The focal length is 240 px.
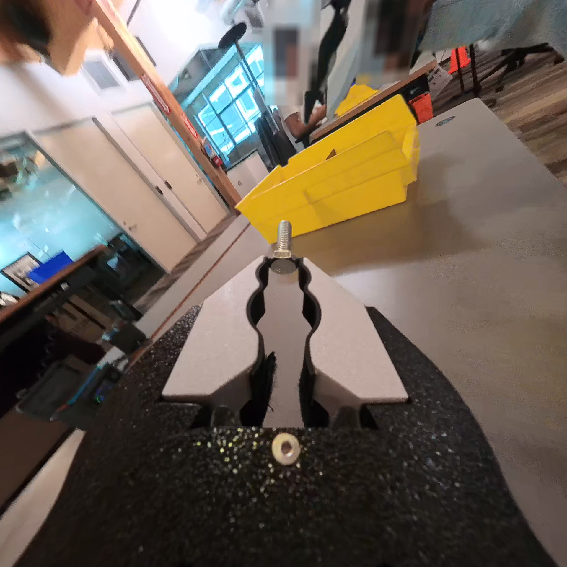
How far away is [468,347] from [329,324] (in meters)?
0.130

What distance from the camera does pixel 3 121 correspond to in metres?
2.814

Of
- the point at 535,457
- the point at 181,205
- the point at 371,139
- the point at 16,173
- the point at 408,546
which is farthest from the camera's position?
the point at 181,205

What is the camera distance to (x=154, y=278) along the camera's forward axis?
3.997 metres

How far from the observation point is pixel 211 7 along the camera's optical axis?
159.00 inches

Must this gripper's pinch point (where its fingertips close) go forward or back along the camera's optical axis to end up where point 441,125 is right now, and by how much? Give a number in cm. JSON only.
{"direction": "forward", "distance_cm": 34.5}

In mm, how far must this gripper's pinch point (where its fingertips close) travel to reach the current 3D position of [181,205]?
4990

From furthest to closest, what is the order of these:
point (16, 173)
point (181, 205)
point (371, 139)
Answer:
point (181, 205)
point (16, 173)
point (371, 139)

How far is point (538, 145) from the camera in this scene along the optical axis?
1.362 metres

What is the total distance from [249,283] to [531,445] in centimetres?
15.2

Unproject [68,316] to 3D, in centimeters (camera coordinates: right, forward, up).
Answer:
(-277.9, 308.1, -43.0)

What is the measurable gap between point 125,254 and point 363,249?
4.305 meters

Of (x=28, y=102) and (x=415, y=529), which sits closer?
(x=415, y=529)

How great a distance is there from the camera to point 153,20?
3710 millimetres

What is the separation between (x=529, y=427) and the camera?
0.117m

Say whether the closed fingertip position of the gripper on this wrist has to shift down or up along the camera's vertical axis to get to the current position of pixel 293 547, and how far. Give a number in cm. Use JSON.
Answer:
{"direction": "down", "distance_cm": 5.7}

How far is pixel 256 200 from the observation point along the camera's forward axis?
0.421 m

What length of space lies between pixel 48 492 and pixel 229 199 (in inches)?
152.56

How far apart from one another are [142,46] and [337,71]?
590.0 centimetres

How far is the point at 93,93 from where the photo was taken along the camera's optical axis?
3.627m

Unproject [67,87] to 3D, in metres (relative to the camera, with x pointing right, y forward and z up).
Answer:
(-3.064, 3.374, 2.775)

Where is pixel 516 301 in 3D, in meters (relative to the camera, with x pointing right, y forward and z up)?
(0.159, 0.163, -0.012)

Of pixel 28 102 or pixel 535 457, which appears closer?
pixel 535 457

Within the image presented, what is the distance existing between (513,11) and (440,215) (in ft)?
0.565

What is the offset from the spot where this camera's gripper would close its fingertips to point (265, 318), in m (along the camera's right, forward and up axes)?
(-0.023, 0.158, -0.061)

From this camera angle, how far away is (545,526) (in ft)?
0.309

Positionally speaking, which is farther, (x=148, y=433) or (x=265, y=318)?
(x=265, y=318)
